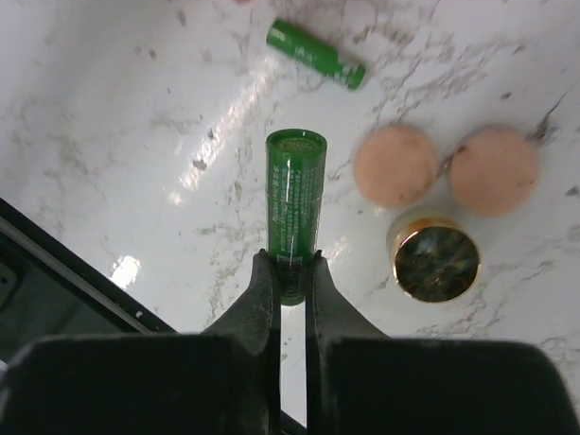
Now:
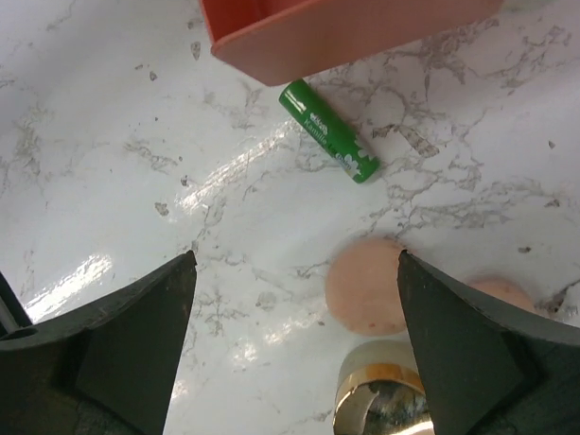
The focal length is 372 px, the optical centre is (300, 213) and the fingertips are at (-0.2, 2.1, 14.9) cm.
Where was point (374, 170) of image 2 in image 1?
[363, 74]
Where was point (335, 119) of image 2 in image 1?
[318, 43]
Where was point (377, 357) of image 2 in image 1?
[412, 218]
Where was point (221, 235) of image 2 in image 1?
[257, 169]
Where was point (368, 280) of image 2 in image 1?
[388, 162]
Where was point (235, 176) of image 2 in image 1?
[252, 116]
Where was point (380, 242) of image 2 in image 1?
[387, 129]
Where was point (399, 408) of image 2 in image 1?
[441, 245]
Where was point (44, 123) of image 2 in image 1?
[75, 127]
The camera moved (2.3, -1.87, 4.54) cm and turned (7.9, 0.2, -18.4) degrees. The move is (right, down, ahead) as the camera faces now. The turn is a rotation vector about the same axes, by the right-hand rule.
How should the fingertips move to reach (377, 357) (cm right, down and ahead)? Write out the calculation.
In image 1: (412, 218)
Lens distortion: small
With the camera's turn undone = (412, 218) rotated by (-7.9, -0.2, 18.4) degrees = (397, 305)
Parallax in y = 305 − 357 = -52 px
Pixels from centre = 305 − 213 = 92 px
Depth = (focal length × move down − pixels from centre × move ahead) / parallax = (372 × (-1.87) − 92 × 4.54) / (-52) = (-695.64 − 417.68) / (-52) = -1113.32 / (-52) = 21.4 cm
Right of the camera = (x − centre x) × depth / focal length = (377 − 300) × 21.4 / 372 = 4.4 cm
Down from the camera = (y − centre y) × depth / focal length = (357 − 213) × 21.4 / 372 = 8.3 cm
From the fingertips = (right, down, depth) − fingertips = (4.4, 8.3, 21.4) − (-0.2, 2.1, 14.9) = (4.6, 6.2, 6.5) cm
Would closing now pinch that exact spot? no
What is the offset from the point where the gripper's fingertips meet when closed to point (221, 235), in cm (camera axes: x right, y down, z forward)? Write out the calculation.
In image 1: (257, 169)
Lens distortion: small
With the camera's turn undone = (257, 169) rotated by (-7.9, -0.2, 18.4) degrees = (264, 208)
Parallax in x = 264 − 221 = 43 px
Pixels from centre = 264 − 300 = -36 px
Depth = (focal length × move right − pixels from centre × move ahead) / parallax = (372 × 2.3 − (-36) × 4.54) / 43 = (855.6 − (-163.44)) / 43 = 1019.04 / 43 = 23.7 cm
Right of the camera = (x − centre x) × depth / focal length = (221 − 300) × 23.7 / 372 = -5.0 cm
Down from the camera = (y − centre y) × depth / focal length = (235 − 213) × 23.7 / 372 = 1.4 cm
From the fingertips = (right, down, depth) − fingertips = (-5.0, 1.4, 23.7) − (-0.2, 2.1, 14.9) = (-4.8, -0.7, 8.8) cm
Would closing now pinch that exact spot? no
